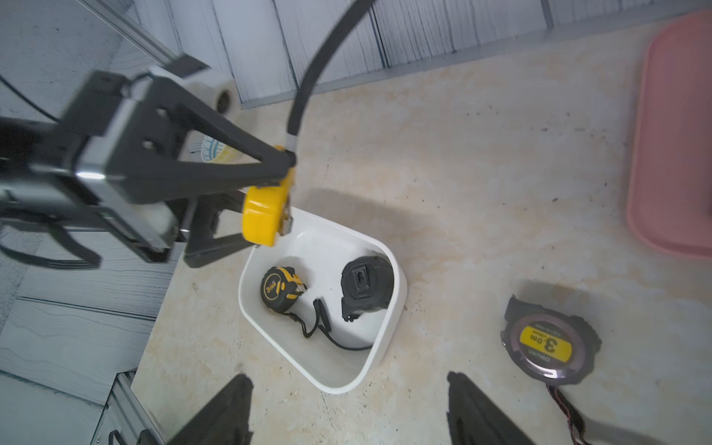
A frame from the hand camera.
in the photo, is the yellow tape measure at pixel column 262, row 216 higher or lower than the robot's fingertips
higher

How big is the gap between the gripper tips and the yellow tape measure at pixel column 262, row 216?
roughly 0.090 meters

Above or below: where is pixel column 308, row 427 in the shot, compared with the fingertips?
below

